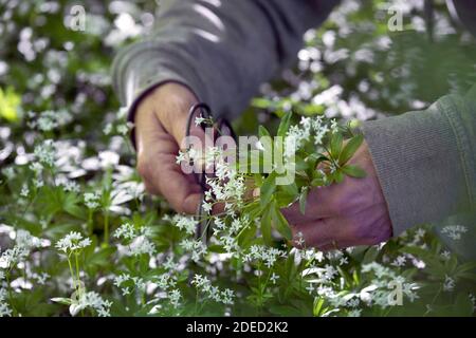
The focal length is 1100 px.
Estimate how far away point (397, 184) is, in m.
0.919
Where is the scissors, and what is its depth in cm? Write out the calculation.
Position in the image: (202, 175)
Edges: (203, 243), (207, 105)
Apparent size = √((207 - 203)² + (243 - 105)²) = 138 px
Actual size ≈ 13.3 cm
Depth = focal length × actual size / apparent size = 1100 × 13.3 / 138 = 106.0 cm
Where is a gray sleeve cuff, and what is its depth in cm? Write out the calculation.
Position in the image: (418, 165)
Edges: (409, 112), (426, 222)
Apparent size = √((426 - 409)² + (222 - 112)²) = 111 px
Actual size ≈ 9.3 cm
Depth = focal length × actual size / apparent size = 1100 × 9.3 / 111 = 92.2 cm
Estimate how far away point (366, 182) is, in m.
0.921
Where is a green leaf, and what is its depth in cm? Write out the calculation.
Position in the image: (267, 226)
Edges: (267, 207), (268, 244)
Apparent size = √((268 - 267)² + (244 - 207)²) = 37 px
Actual size ≈ 3.1 cm
Depth = focal length × actual size / apparent size = 1100 × 3.1 / 37 = 92.2 cm
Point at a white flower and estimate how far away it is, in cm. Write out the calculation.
Position in the image: (92, 303)
Edges: (72, 304), (111, 304)
Apparent size = 111 - 72 = 39 px
Actual size ≈ 3.4 cm
Depth = focal length × actual size / apparent size = 1100 × 3.4 / 39 = 95.9 cm
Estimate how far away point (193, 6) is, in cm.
137.3
